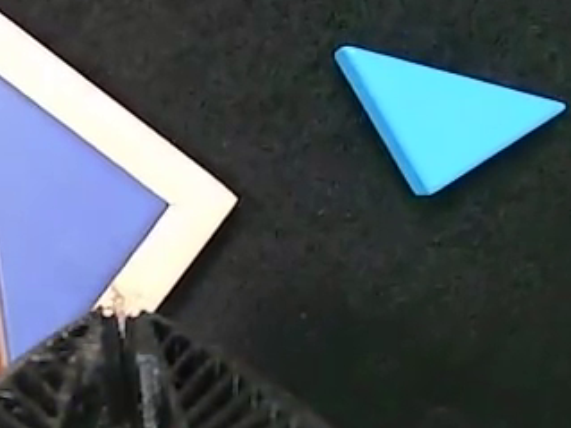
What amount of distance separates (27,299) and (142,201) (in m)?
0.029

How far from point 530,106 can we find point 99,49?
87 mm

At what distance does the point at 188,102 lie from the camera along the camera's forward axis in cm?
16.0

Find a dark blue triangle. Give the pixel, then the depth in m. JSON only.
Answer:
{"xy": [54, 203], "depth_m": 0.151}

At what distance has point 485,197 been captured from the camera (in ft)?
0.560

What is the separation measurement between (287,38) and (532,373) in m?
0.085

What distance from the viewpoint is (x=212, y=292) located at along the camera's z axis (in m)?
0.160

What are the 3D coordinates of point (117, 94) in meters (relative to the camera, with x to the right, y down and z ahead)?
(-0.033, -0.024, 0.158)

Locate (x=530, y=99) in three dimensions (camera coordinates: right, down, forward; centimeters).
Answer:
(4.9, -2.3, 16.7)

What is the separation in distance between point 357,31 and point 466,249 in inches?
1.97

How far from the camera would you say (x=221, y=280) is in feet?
0.527

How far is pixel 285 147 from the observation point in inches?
6.44

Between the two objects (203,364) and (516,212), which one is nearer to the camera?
(203,364)

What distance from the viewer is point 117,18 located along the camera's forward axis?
158 millimetres

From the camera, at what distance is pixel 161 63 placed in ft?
0.523

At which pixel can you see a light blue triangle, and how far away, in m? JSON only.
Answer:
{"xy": [448, 117], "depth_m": 0.163}

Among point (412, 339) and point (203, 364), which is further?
point (412, 339)

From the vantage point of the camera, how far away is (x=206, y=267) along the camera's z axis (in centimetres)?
16.0
